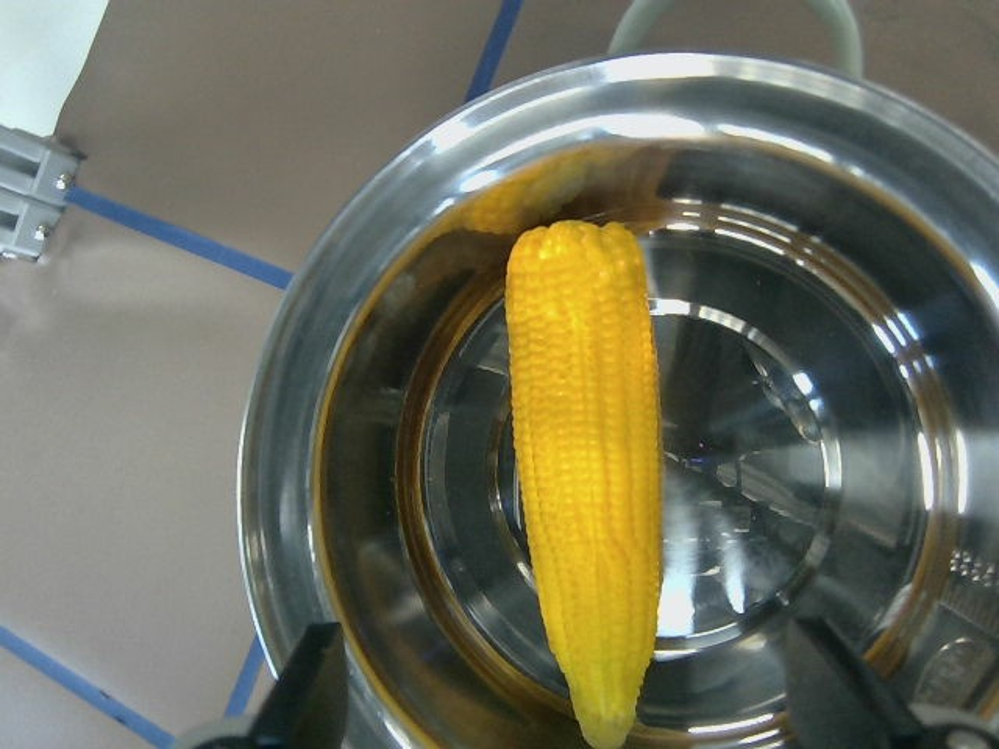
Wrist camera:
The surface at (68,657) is 0 millimeters above the table.
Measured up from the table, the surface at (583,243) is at 90 millimeters.
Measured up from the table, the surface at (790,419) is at 42 millimeters.
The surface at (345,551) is 107 millimeters above the table.
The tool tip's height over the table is 164 millimeters.
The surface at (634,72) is 128 millimeters above the table.
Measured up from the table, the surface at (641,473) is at 83 millimeters.
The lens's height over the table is 326 millimeters.
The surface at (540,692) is 54 millimeters above the table.
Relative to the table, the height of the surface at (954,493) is 68 millimeters.
